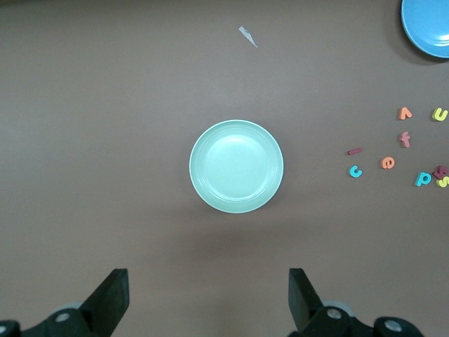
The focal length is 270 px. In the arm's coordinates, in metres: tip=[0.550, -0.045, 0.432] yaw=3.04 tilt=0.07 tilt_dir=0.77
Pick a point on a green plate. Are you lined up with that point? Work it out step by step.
Green plate: at (236, 157)
Going straight down, the gripper lands at: (231, 171)
Gap right in the picture ≈ 0.010 m
Gap up in the picture ≈ 0.030 m
Picture right, in the arm's axes = (cos(yaw), sin(yaw)) = (cos(3.04), sin(3.04)) = (-0.995, 0.101)
Picture up, in the arm's axes = (-sin(yaw), cos(yaw)) = (-0.101, -0.995)
Move = gap right × picture right + gap up × picture up = 0.010 × (-0.995, 0.101) + 0.030 × (-0.101, -0.995) = (-0.013, -0.029) m
Target = tip + move = (0.550, -0.045) + (-0.013, -0.029) = (0.537, -0.074) m
Length of the move = √((-0.013)² + (-0.029)²) = 0.032 m
Lined up (within 0.02 m)? 0.032 ≥ 0.02, so no
